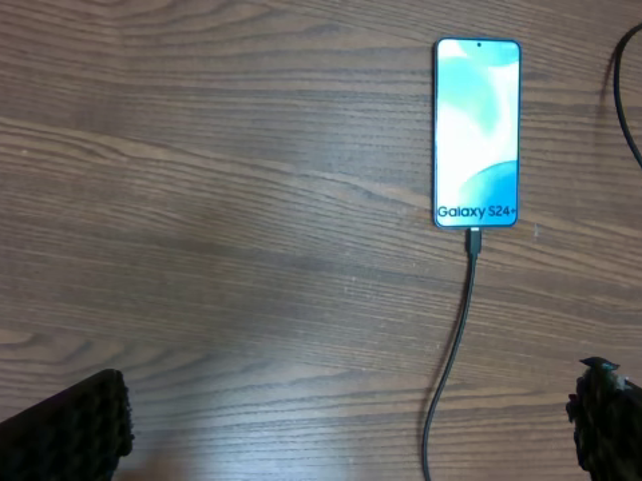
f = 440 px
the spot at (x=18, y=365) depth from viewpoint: 35.0 cm.
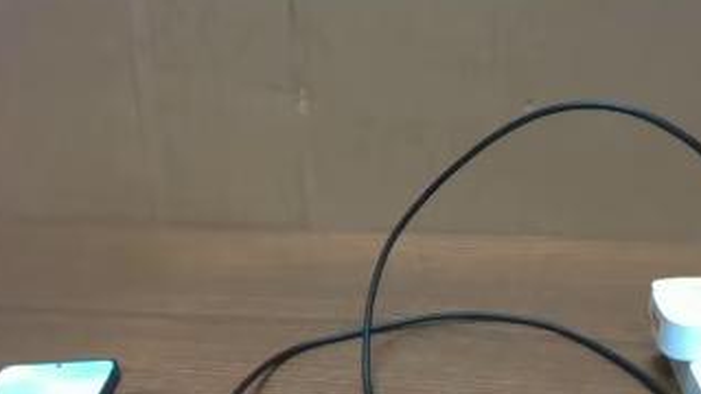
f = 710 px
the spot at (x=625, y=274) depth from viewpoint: 53.4 cm.
